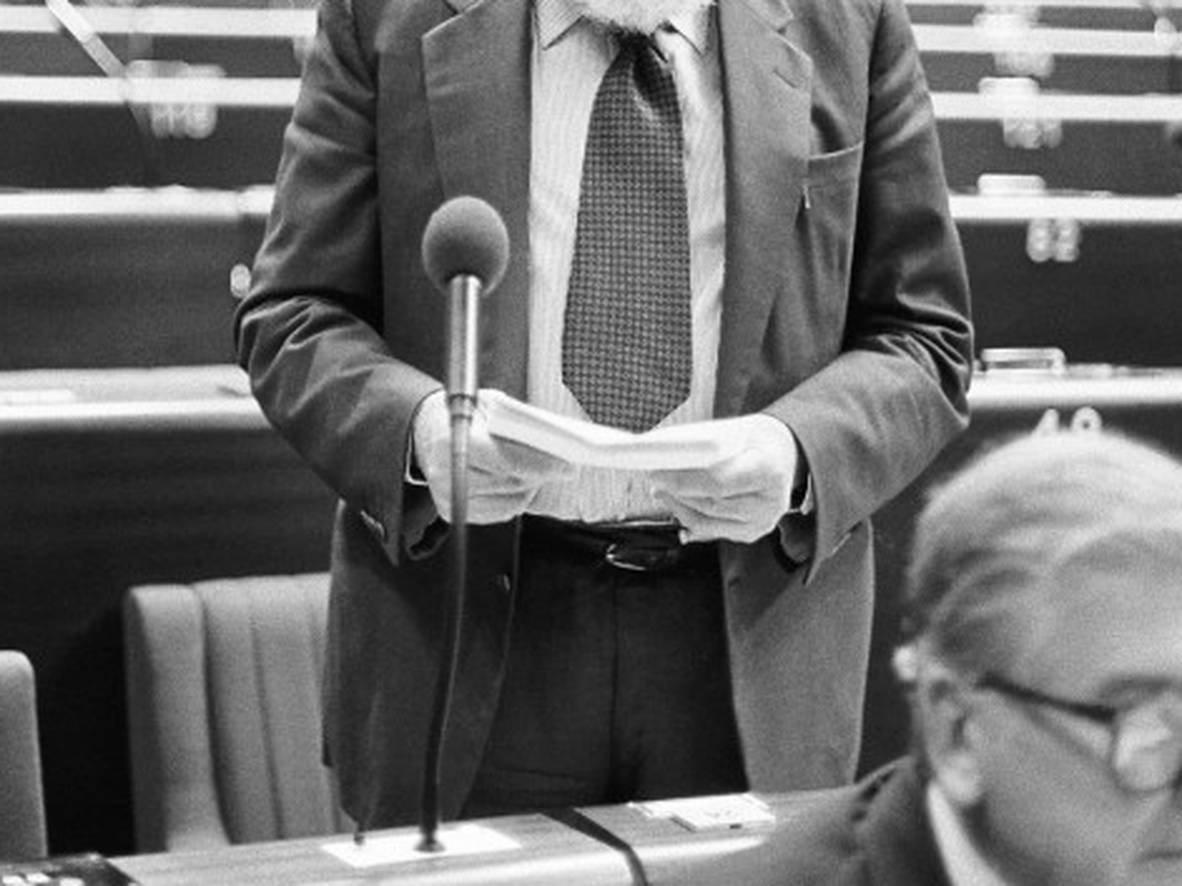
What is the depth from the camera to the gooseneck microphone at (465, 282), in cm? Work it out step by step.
Opposite edges: (440, 207), (436, 850)
Actual span across the line of sight ≈ 37.5 cm
Apparent span = √((440 − 436)² + (850 − 207)²) = 643 px
Focal length ≈ 2450 px
Depth = focal length × actual span / apparent span = 2450 × 37.5 / 643 = 142.9 cm
